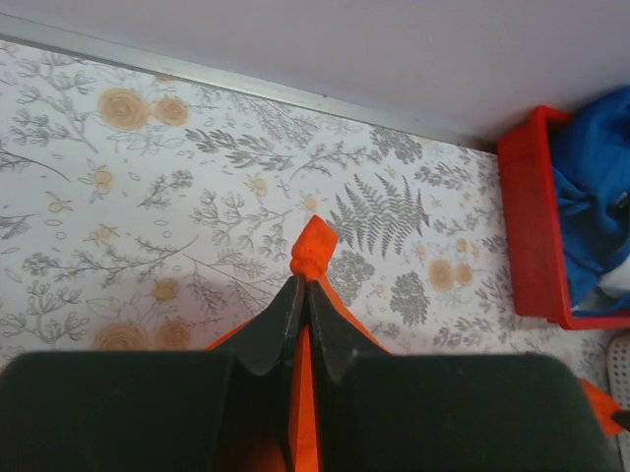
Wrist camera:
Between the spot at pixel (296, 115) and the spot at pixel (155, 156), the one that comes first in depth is the spot at pixel (155, 156).
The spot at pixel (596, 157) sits 46.8 cm from the camera.
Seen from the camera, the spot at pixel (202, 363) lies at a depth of 3.3 cm.
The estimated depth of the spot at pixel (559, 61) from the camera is 40.6 cm.
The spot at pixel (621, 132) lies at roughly 47.0 cm from the camera.
